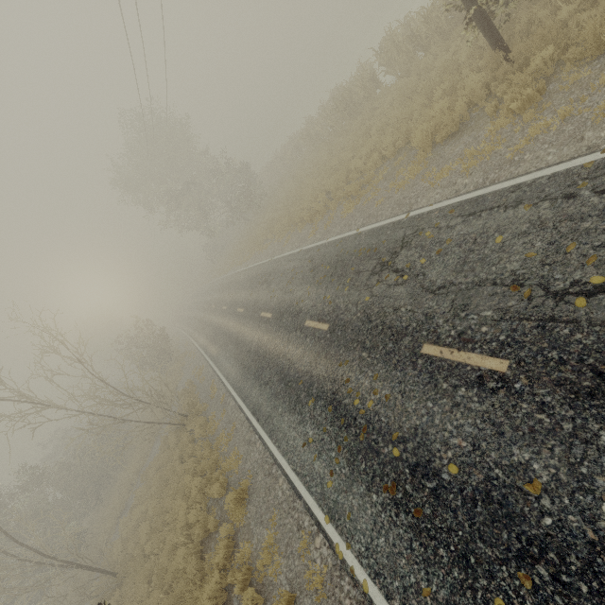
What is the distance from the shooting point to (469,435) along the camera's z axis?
414 cm

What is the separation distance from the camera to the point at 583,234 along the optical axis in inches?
165

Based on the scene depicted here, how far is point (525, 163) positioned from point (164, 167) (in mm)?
31247

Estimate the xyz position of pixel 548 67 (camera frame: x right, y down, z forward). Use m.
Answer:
(5.31, -5.07, 6.53)

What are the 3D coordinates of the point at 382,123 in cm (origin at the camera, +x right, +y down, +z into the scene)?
(362, -811, 1370)

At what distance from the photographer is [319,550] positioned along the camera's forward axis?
18.4 ft

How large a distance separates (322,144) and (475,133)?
50.8ft

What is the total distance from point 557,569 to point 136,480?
25.4 meters

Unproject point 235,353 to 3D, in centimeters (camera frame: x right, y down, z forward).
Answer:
(-332, 252, 1506)

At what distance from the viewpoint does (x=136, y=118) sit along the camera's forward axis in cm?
2598

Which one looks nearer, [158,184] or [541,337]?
[541,337]

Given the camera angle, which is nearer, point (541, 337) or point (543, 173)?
point (541, 337)

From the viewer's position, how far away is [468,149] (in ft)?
24.4

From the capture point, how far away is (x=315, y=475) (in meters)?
6.38

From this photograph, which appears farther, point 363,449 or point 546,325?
point 363,449

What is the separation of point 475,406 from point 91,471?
1294 inches

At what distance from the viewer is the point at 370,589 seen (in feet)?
14.3

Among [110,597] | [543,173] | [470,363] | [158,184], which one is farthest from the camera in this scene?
[158,184]

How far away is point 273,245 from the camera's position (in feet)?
67.8

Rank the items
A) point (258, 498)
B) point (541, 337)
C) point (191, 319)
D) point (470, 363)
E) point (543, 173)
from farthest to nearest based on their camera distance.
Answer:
1. point (191, 319)
2. point (258, 498)
3. point (543, 173)
4. point (470, 363)
5. point (541, 337)

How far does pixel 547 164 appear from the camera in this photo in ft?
18.0

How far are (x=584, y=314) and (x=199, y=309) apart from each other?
34.1 meters
